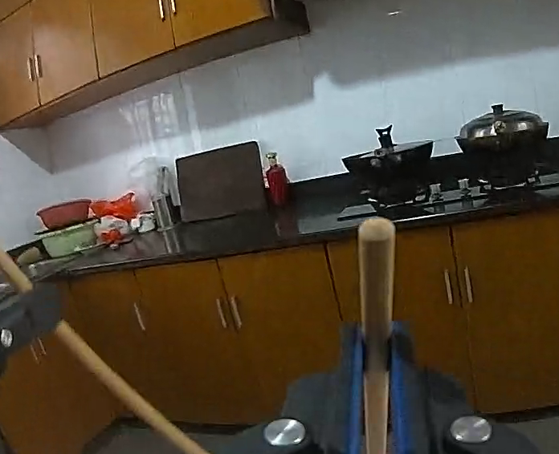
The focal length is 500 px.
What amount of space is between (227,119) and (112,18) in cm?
68.9

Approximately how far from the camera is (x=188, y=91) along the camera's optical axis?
2198 mm

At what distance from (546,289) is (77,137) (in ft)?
7.708

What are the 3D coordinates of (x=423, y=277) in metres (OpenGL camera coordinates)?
(0.422, -0.150, -1.408)

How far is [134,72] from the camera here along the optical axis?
197.8 centimetres

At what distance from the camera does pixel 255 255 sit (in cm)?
158.5

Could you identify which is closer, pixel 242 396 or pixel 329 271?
pixel 329 271

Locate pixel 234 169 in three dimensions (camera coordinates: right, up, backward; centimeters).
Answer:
(-19.9, 24.6, -212.8)

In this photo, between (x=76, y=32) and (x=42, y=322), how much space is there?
2097 millimetres

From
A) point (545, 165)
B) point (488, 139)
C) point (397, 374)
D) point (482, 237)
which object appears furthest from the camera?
point (545, 165)

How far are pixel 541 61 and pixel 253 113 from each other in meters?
1.211

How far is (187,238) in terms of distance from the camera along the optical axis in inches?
75.20

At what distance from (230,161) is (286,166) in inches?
9.70

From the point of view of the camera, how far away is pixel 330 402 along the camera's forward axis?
9.2cm

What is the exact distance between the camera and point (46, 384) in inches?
67.59

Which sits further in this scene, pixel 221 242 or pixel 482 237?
pixel 221 242

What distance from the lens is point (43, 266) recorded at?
6.926 ft

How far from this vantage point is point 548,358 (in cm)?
132.9

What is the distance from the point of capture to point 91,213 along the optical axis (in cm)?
234.9

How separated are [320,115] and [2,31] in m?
1.710

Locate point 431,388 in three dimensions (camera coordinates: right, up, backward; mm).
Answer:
(29, -33, -91)

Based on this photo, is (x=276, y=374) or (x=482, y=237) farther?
(x=276, y=374)

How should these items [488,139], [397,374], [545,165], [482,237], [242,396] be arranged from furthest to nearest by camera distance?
1. [242,396]
2. [545,165]
3. [488,139]
4. [482,237]
5. [397,374]
